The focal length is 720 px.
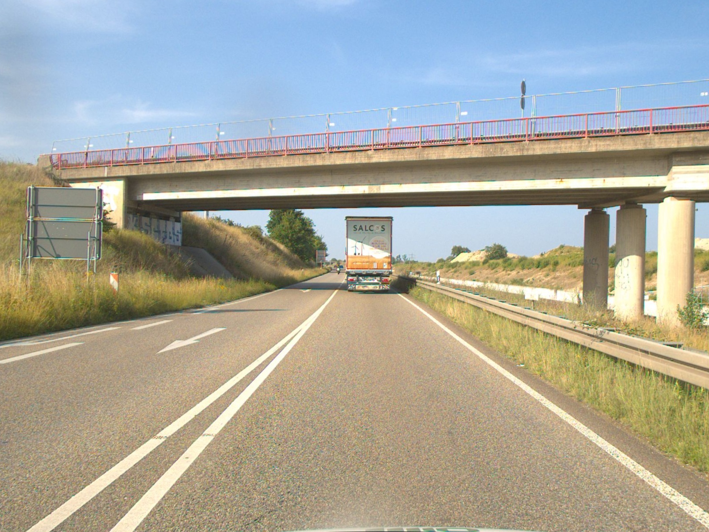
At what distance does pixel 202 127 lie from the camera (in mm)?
39461

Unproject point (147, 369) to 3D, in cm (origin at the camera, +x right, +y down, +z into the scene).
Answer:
(-307, 145, 1076)

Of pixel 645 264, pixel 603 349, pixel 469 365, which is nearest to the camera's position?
pixel 603 349

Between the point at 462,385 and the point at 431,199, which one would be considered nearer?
the point at 462,385

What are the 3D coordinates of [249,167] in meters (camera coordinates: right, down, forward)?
(-5.45, -4.87, 37.42)

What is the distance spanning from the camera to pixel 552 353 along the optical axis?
10.2m

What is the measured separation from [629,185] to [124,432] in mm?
26666

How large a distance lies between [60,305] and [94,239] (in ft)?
13.6

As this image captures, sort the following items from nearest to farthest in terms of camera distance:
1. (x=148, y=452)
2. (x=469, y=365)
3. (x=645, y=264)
(x=148, y=452), (x=469, y=365), (x=645, y=264)

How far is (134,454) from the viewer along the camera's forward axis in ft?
18.8

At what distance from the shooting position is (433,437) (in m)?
6.45

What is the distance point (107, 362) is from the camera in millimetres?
11280

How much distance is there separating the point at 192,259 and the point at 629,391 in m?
42.1

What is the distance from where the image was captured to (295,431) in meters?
6.59

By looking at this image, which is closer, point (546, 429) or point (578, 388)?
point (546, 429)

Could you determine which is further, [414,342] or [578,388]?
[414,342]

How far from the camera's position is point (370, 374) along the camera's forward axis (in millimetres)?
10288

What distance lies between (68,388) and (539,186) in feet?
83.4

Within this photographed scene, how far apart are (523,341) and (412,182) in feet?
73.9

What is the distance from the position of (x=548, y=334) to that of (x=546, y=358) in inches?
93.9

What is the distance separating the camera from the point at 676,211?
28047 millimetres

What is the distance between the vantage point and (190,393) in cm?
858

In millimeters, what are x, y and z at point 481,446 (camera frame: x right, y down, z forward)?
(1097, 1483, 6155)
